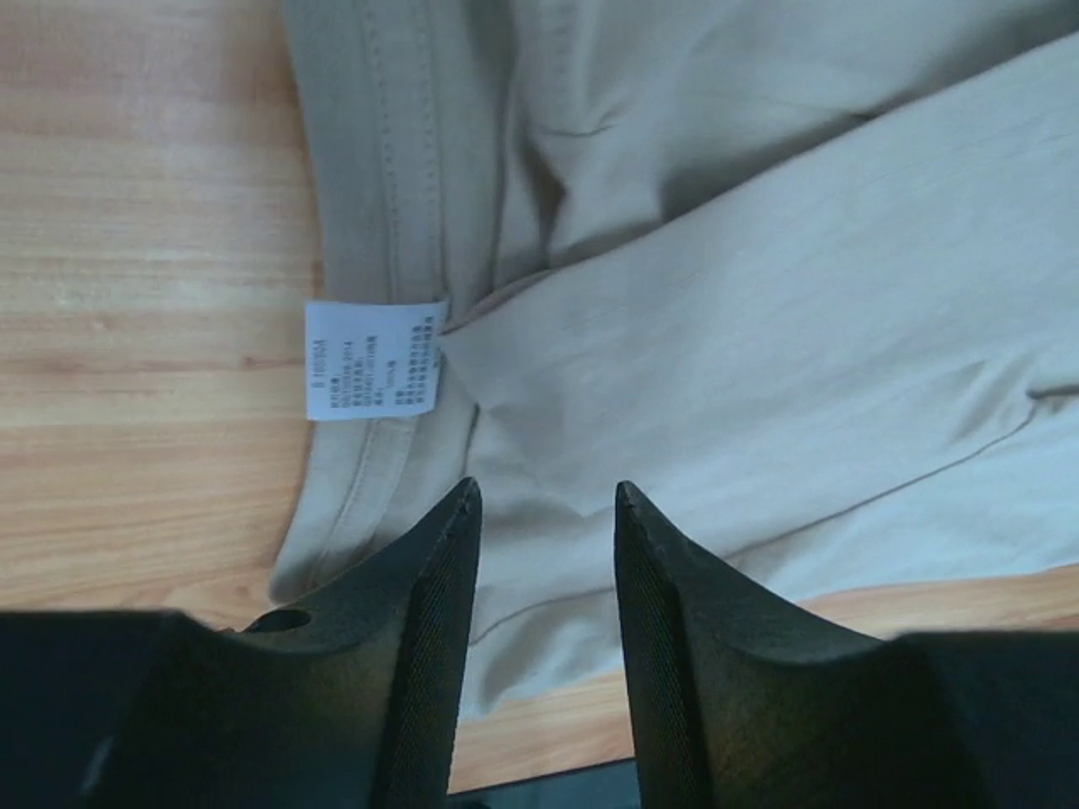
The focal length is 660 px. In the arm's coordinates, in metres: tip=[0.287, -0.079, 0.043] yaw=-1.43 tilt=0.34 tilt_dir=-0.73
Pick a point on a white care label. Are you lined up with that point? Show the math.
White care label: at (373, 354)
Going straight down, the gripper lands at: (517, 424)
Offset right in the picture ≈ -0.033 m
Offset up in the picture ≈ 0.029 m
Picture right, in the arm's axes = (cos(yaw), sin(yaw)) = (cos(-1.43), sin(-1.43)) = (0.140, -0.990)
Picture up, in the arm's axes = (-sin(yaw), cos(yaw)) = (0.990, 0.140)
Move = offset right × picture right + offset up × picture up = -0.033 × (0.140, -0.990) + 0.029 × (0.990, 0.140) = (0.024, 0.037) m
New position = tip + move = (0.287, -0.079) + (0.024, 0.037) = (0.311, -0.042) m
Distance to move = √(0.024² + 0.037²) = 0.044 m
Lined up (within 0.02 m)? 0.044 ≥ 0.02, so no
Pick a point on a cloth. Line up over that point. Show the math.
Cloth: at (751, 248)
Going straight down, the gripper lands at: (517, 424)
Offset right in the picture ≈ 0.054 m
Offset up in the picture ≈ 0.046 m
Picture right, in the arm's axes = (cos(yaw), sin(yaw)) = (cos(-1.43), sin(-1.43)) = (0.140, -0.990)
Picture up, in the arm's axes = (-sin(yaw), cos(yaw)) = (0.990, 0.140)
Move = offset right × picture right + offset up × picture up = 0.054 × (0.140, -0.990) + 0.046 × (0.990, 0.140) = (0.053, -0.047) m
New position = tip + move = (0.287, -0.079) + (0.053, -0.047) = (0.340, -0.126) m
Distance to move = √(0.053² + (-0.047)²) = 0.071 m
Lined up before moving (within 0.02 m)? 0.071 ≥ 0.02, so no
